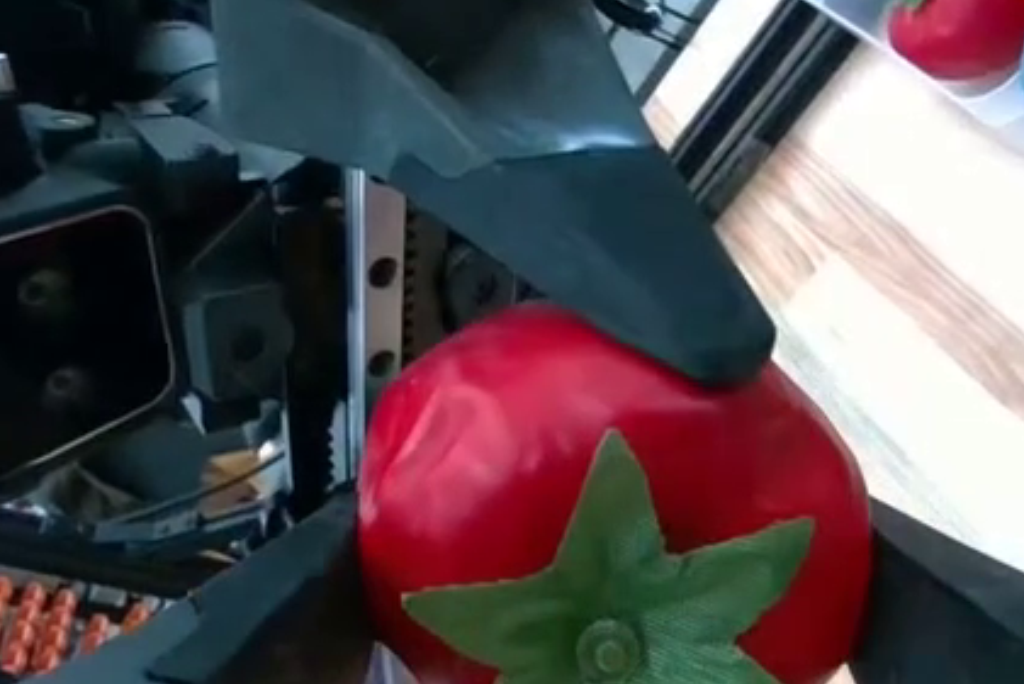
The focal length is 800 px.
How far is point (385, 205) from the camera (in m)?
0.14
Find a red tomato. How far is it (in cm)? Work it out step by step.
Position in the image: (494, 417)
Opposite edges: (361, 533), (862, 483)
Apparent size = sqrt((862 - 361)**2 + (533 - 483)**2) = 503 px
True size ~ 5.8 cm
Depth = focal length * true size / apparent size = 800 * 5.8 / 503 = 9.2 cm
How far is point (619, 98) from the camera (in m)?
0.11
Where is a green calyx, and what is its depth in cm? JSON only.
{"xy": [606, 634], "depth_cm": 8.3}
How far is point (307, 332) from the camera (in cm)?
15.7
